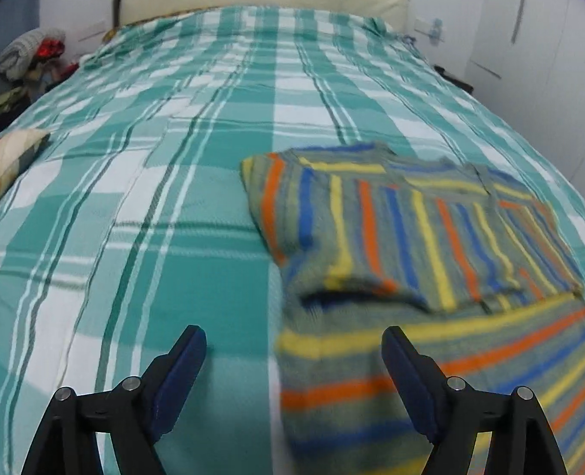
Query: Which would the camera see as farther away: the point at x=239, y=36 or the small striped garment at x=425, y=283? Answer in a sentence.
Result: Of the point at x=239, y=36 and the small striped garment at x=425, y=283, the one with the larger depth is the point at x=239, y=36.
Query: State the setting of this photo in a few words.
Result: A bedroom, on a bed
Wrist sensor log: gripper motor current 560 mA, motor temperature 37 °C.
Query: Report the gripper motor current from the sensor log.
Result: 560 mA
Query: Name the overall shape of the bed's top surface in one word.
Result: Rectangular
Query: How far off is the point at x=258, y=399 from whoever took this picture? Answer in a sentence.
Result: The camera depth at the point at x=258, y=399 is 117 millimetres.
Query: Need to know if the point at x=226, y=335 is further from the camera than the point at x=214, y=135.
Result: nope
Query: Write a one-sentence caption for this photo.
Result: Black gripper fingers reach toward a partly folded, colorful striped cloth item on a bed.
